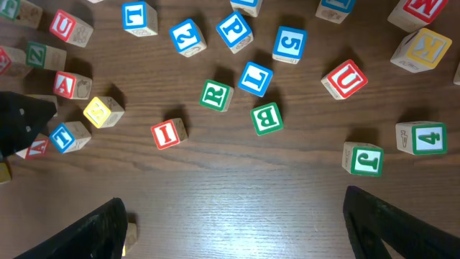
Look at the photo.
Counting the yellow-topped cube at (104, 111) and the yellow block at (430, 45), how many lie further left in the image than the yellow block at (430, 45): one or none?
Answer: One.
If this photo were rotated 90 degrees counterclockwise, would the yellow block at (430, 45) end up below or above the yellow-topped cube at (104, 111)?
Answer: Above.
